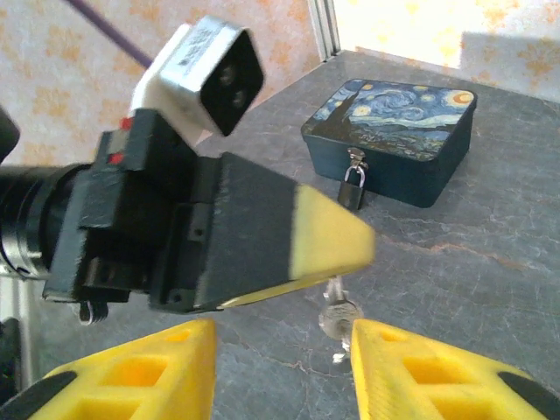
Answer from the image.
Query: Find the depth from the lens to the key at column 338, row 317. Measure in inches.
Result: Approximately 5.3 in.
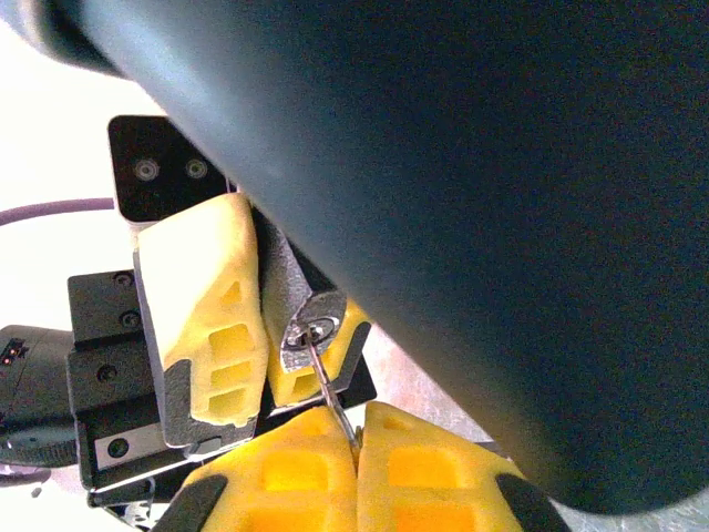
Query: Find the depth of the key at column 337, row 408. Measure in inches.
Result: Approximately 3.4 in.
